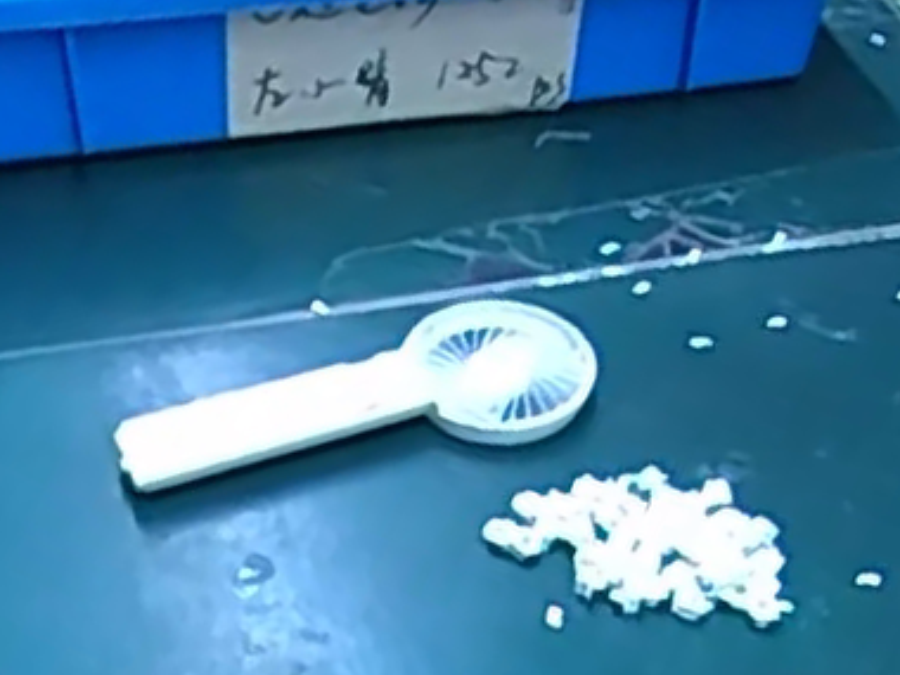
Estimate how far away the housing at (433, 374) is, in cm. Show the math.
Opposite edges: (116, 427), (599, 367)
Actual size ~ 14.7 cm
Apparent size = sqrt((599 - 116)**2 + (427 - 367)**2) = 487 px
Focal length ~ 1610 px
Distance = focal length * actual size / apparent size = 1610 * 14.7 / 487 = 48.6 cm
